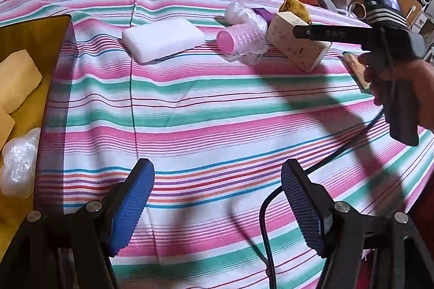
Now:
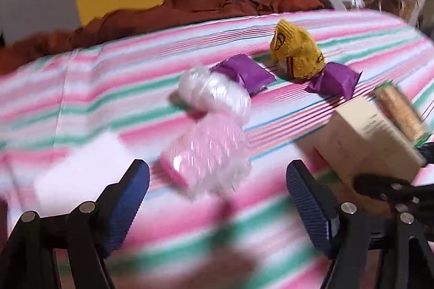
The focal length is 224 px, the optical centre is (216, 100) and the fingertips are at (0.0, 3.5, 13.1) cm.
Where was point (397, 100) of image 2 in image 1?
[356, 61]
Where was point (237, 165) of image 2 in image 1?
[256, 54]
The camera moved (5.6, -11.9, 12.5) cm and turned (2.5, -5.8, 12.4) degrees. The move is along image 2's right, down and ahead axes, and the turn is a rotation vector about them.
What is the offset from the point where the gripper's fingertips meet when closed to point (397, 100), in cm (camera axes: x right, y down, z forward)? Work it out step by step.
Same point in image 1: (356, 61)
Lens distortion: too large to triangulate
Depth ~ 22.1 cm
Right of the camera ~ 23.4 cm
Down from the camera ~ -0.1 cm
From the fingertips = (right, down, depth) - fingertips = (23.4, -0.1, 22.1) - (0.0, 3.5, 13.1) = (23.4, -3.6, 9.0) cm
Would the fingertips close on that exact spot? no
